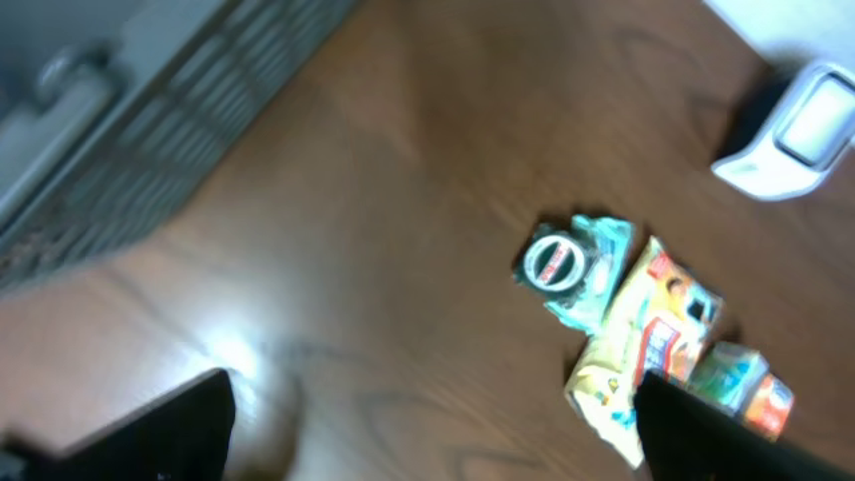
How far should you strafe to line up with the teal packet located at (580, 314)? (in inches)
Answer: My estimate is 6 inches right.
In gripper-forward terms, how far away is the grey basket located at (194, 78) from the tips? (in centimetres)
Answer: Something like 14 centimetres.
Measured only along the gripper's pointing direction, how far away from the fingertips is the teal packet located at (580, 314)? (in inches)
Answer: 11 inches forward.
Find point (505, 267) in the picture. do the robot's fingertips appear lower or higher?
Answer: In the picture, the robot's fingertips appear lower than point (505, 267).
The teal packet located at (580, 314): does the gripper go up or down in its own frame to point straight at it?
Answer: In the gripper's own frame, the vertical direction toward the teal packet located at (580, 314) is down.
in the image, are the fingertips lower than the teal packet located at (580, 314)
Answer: Yes.
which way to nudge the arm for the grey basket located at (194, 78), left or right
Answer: It's left for the grey basket located at (194, 78).
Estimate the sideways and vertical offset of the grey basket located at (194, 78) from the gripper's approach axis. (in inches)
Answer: It's 4 inches left and 2 inches up in the gripper's frame.
